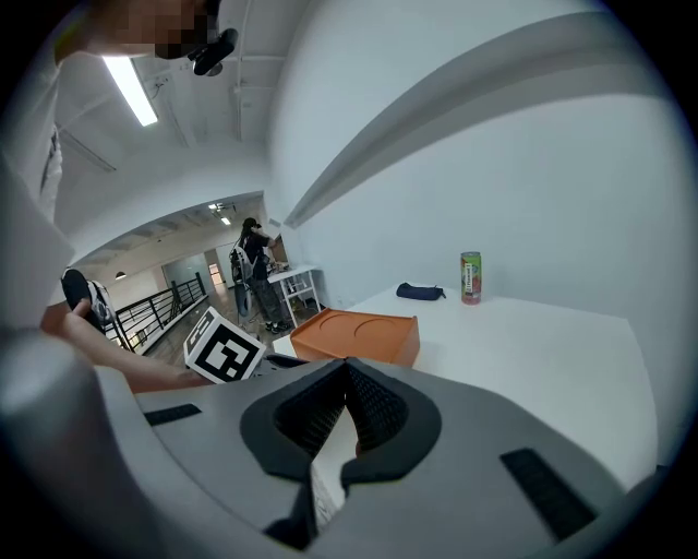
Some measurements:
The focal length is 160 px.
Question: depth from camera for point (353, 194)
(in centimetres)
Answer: 108.2 centimetres

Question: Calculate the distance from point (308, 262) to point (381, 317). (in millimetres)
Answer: 2281 millimetres

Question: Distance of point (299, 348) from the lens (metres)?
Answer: 0.343 metres

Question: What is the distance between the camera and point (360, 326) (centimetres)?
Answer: 34.0 centimetres

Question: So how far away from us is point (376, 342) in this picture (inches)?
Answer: 11.0 inches

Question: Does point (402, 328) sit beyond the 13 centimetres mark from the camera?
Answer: Yes

